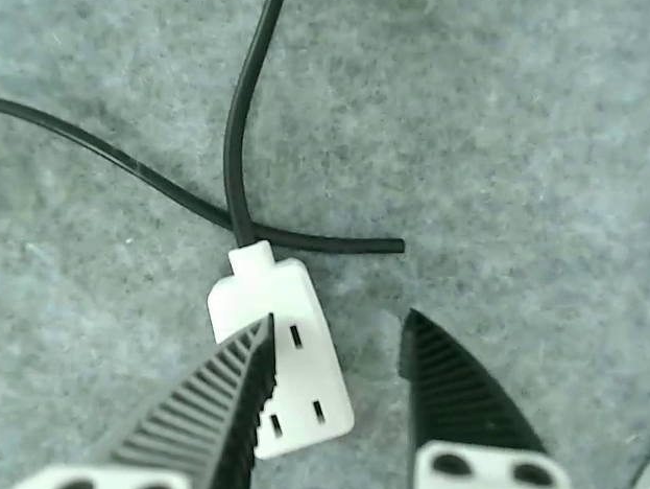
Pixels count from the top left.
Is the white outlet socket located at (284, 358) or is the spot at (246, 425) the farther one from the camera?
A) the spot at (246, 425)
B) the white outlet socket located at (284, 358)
B) the white outlet socket located at (284, 358)

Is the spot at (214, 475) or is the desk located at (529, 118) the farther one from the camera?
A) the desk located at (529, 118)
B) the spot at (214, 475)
A) the desk located at (529, 118)

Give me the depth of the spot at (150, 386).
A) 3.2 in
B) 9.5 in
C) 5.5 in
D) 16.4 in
C) 5.5 in

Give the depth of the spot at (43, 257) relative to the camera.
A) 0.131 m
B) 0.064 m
A) 0.131 m

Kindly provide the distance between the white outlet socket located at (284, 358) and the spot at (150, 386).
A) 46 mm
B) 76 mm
A) 46 mm

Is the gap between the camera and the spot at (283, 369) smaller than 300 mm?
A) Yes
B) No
A) Yes

